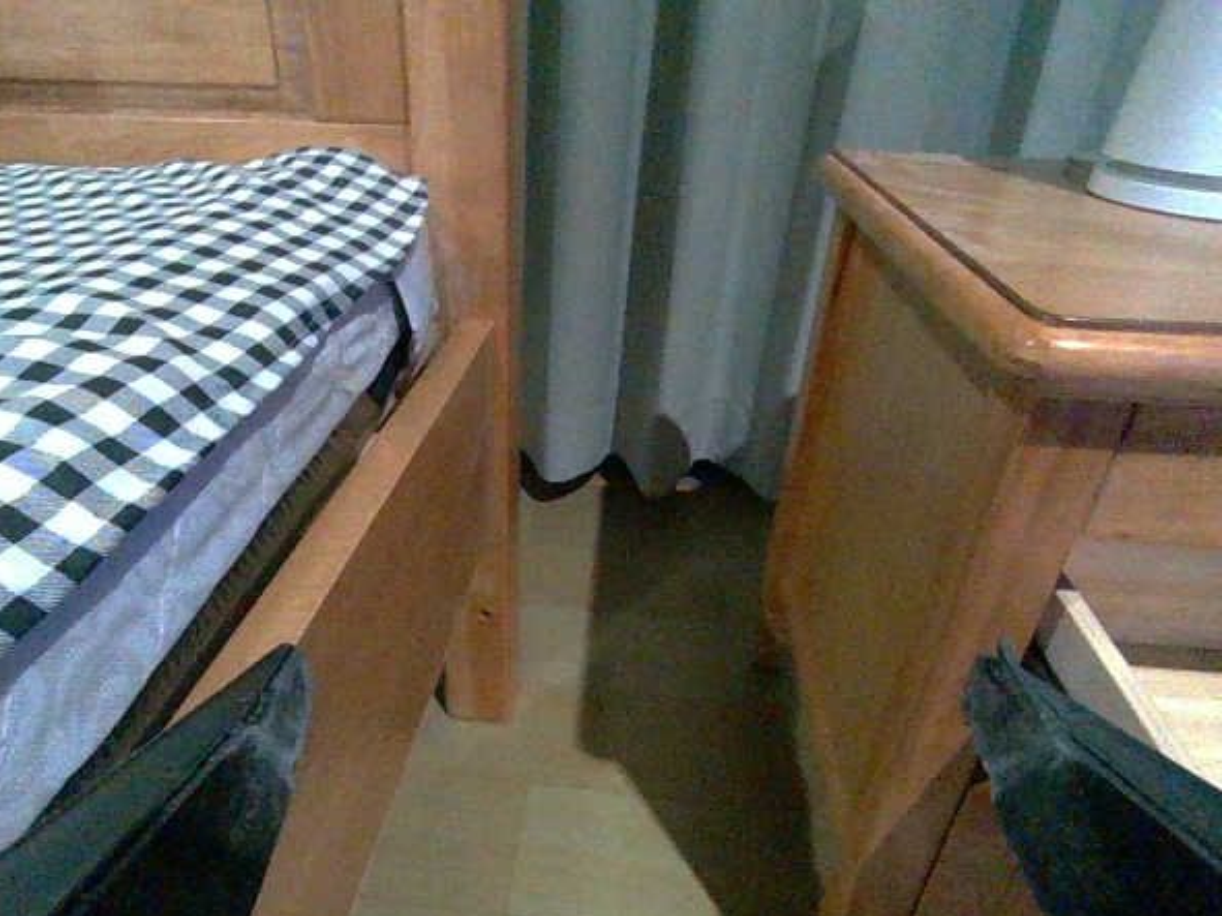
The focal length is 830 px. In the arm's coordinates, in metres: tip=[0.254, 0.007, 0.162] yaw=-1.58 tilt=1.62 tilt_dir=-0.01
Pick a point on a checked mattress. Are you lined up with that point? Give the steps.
Checked mattress: pixel (108, 373)
Spot straight below the gripper: below the picture
Offset right in the picture ≈ -0.139 m
Offset up in the picture ≈ 0.149 m
Picture right, in the arm's axes = (cos(yaw), sin(yaw)) = (cos(-1.58), sin(-1.58)) = (-0.009, -1.000)
Picture up, in the arm's axes = (-sin(yaw), cos(yaw)) = (1.000, -0.009)
Move = offset right × picture right + offset up × picture up = -0.139 × (-0.009, -1.000) + 0.149 × (1.000, -0.009) = (0.150, 0.138) m
Goal = tip + move = (0.254, 0.007) + (0.150, 0.138) = (0.404, 0.145) m
Length of the move = √(0.150² + 0.138²) = 0.204 m
Lined up (within 0.02 m)? 0.204 ≥ 0.02, so no
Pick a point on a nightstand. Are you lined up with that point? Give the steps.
Nightstand: pixel (974, 520)
Spot straight below the gripper: below the picture
Offset right in the picture ≈ 0.175 m
Offset up in the picture ≈ 0.235 m
Picture right, in the arm's axes = (cos(yaw), sin(yaw)) = (cos(-1.58), sin(-1.58)) = (-0.009, -1.000)
Picture up, in the arm's axes = (-sin(yaw), cos(yaw)) = (1.000, -0.009)
Move = offset right × picture right + offset up × picture up = 0.175 × (-0.009, -1.000) + 0.235 × (1.000, -0.009) = (0.233, -0.177) m
Goal = tip + move = (0.254, 0.007) + (0.233, -0.177) = (0.487, -0.170) m
Length of the move = √(0.233² + (-0.177)²) = 0.293 m
Lined up (within 0.02 m)? 0.293 ≥ 0.02, so no
